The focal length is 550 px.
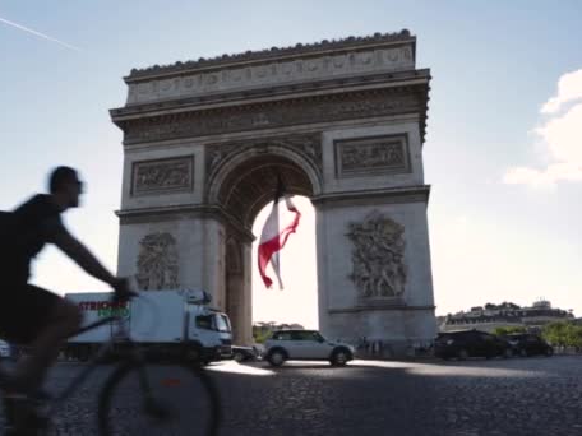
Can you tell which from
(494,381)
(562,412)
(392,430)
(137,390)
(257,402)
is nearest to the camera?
(137,390)

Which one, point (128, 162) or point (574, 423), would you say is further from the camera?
point (128, 162)

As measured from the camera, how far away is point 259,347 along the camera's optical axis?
117 feet

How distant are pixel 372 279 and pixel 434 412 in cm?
1698

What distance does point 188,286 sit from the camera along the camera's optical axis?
2407 centimetres

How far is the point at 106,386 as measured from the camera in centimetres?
292

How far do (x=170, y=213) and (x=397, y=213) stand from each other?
10.1m

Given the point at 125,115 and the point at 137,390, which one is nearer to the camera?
the point at 137,390

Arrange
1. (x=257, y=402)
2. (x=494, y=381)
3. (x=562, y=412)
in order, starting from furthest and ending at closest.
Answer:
(x=494, y=381) > (x=257, y=402) > (x=562, y=412)

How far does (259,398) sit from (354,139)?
1849cm

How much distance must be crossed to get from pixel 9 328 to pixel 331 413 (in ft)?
11.5

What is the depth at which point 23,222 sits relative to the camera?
2.86m

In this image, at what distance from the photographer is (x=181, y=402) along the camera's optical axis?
115 inches

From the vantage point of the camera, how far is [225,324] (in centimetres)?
2035

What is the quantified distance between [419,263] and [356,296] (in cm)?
281

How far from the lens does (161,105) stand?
85.1 feet

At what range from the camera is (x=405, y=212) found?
2286 cm

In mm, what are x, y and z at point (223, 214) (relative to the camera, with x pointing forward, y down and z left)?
(25743, -152, 3149)

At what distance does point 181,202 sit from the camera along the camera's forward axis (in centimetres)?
2514

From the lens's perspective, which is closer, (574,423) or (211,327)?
(574,423)

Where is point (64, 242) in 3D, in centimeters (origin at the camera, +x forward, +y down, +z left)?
(290, 13, 121)

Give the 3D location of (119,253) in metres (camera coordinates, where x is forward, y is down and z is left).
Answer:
(25.19, 1.63, 7.96)

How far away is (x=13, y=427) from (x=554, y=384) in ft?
27.4
